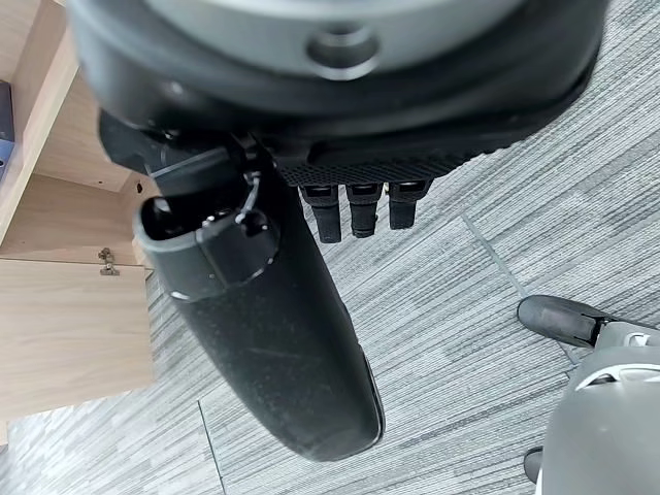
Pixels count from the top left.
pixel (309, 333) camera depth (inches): 3.1
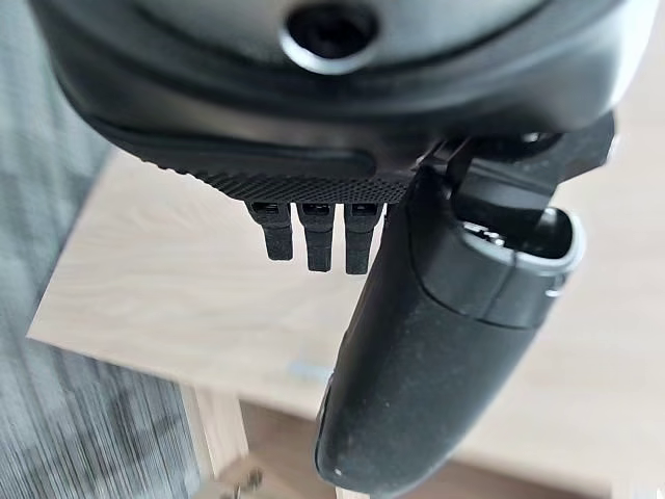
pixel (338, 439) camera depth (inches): 3.1
